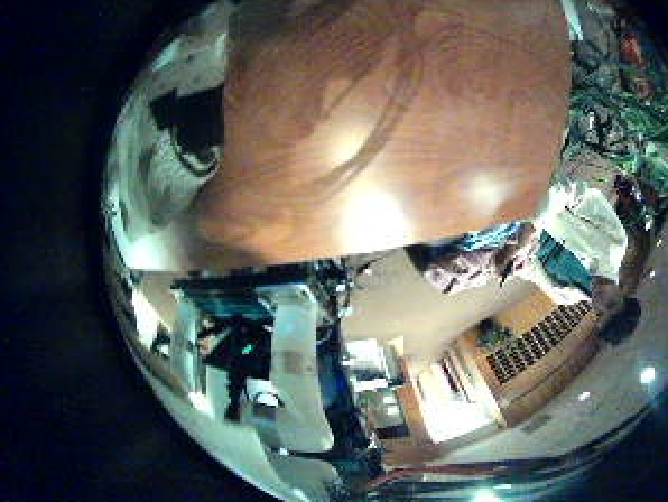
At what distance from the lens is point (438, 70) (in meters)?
0.072

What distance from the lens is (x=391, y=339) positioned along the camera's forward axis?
265.6 cm

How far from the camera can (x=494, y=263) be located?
0.358 metres

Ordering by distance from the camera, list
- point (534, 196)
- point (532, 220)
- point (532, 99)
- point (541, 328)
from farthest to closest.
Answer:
point (541, 328), point (532, 220), point (534, 196), point (532, 99)

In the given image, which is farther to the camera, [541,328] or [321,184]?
[541,328]

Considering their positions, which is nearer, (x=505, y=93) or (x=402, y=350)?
(x=505, y=93)

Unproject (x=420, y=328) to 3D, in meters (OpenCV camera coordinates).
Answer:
(1.288, 1.342, 2.456)

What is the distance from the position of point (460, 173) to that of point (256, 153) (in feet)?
0.716

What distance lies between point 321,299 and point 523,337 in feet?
16.145

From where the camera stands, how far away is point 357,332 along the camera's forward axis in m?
2.338

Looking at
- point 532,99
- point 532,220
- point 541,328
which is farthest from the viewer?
point 541,328

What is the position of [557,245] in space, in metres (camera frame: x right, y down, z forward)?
(0.770, 0.037, 0.246)

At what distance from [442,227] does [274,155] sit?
21.7cm

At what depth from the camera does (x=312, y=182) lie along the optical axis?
6.48 inches

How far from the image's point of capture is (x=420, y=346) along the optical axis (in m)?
3.212

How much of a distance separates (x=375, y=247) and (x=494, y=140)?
0.204 metres

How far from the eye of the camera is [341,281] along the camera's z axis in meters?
0.930

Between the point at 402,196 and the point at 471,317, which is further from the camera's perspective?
the point at 471,317

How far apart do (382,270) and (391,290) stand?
0.355m

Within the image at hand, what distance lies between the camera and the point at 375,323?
7.091 ft

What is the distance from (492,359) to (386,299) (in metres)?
3.855

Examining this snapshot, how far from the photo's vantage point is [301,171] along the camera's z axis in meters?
0.157

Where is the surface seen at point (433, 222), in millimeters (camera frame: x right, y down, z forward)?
(125, -33, 187)
